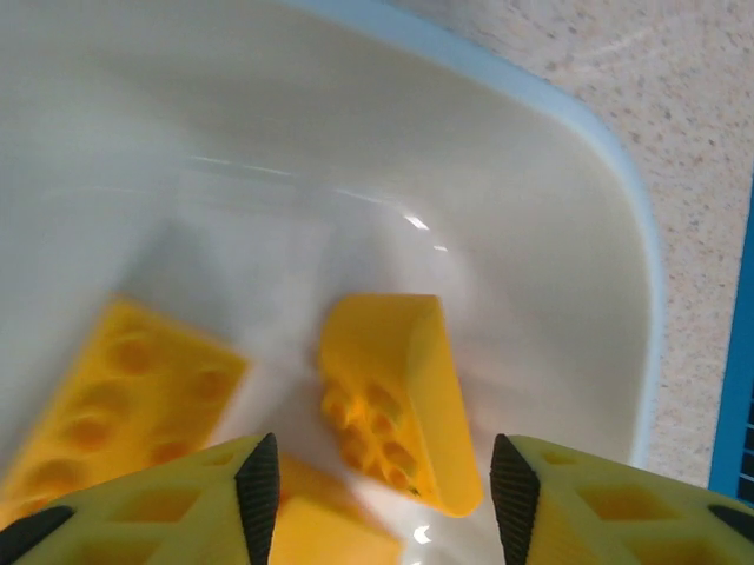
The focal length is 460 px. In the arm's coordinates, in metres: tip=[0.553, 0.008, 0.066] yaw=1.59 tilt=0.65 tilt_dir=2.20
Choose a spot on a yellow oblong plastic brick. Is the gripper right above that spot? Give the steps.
Yellow oblong plastic brick: at (395, 399)
Spot straight below the gripper: (301, 396)
Error right in the picture ≈ 0.011 m
Error up in the picture ≈ 0.007 m
Picture right, in the arm's axes = (cos(yaw), sin(yaw)) = (cos(1.59), sin(1.59)) = (-0.019, 1.000)
Picture up, in the arm's axes = (-sin(yaw), cos(yaw)) = (-1.000, -0.019)
Move = error right × picture right + error up × picture up = 0.011 × (-0.019, 1.000) + 0.007 × (-1.000, -0.019) = (-0.007, 0.011) m
Target = tip + move = (0.553, 0.008) + (-0.007, 0.011) = (0.546, 0.019) m
Distance to move = √((-0.007)² + 0.011²) = 0.013 m
Lined up (within 0.02 m)? 0.013 < 0.02, so yes
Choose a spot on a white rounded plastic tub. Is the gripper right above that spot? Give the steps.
White rounded plastic tub: at (613, 236)
Spot straight below the gripper: (301, 396)
Error right in the picture ≈ 0.054 m
Error up in the picture ≈ 0.045 m
Picture right, in the arm's axes = (cos(yaw), sin(yaw)) = (cos(1.59), sin(1.59)) = (-0.019, 1.000)
Picture up, in the arm's axes = (-sin(yaw), cos(yaw)) = (-1.000, -0.019)
Move = error right × picture right + error up × picture up = 0.054 × (-0.019, 1.000) + 0.045 × (-1.000, -0.019) = (-0.046, 0.053) m
Target = tip + move = (0.553, 0.008) + (-0.046, 0.053) = (0.507, 0.061) m
Distance to move = √((-0.046)² + 0.053²) = 0.070 m
Lined up (within 0.02 m)? 0.070 ≥ 0.02, so no
